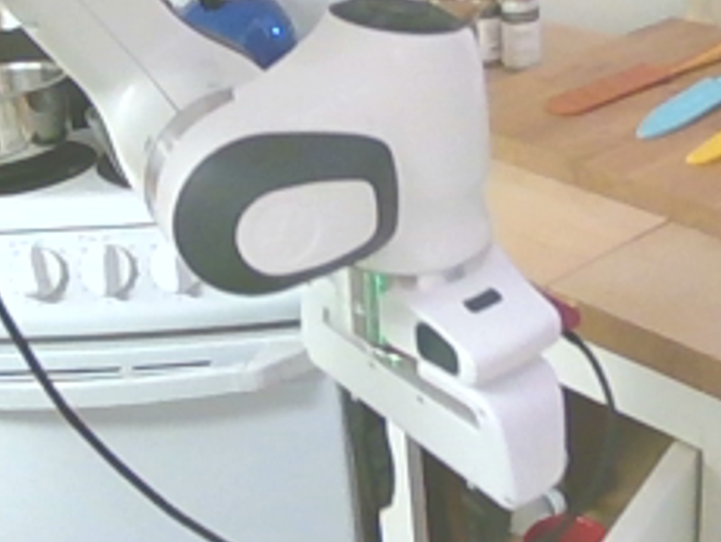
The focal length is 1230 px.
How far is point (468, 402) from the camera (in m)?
0.655
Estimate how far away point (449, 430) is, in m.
0.675
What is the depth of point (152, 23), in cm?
64.3
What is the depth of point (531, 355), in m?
0.628
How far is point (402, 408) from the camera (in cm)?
71.0
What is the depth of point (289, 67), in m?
0.596
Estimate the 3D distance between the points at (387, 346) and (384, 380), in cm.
4.9
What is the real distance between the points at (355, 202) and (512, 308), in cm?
11.1
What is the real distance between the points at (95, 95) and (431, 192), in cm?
18.8
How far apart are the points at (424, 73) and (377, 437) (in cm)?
27.4
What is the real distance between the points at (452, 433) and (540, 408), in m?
0.063
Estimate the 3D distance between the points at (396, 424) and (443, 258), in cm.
18.0
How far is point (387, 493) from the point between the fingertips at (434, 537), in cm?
4.2
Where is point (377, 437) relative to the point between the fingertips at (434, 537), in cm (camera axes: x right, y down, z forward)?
-3.5, -6.3, -0.1
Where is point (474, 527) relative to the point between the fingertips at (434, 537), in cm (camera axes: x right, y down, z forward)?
2.0, -2.4, -6.6
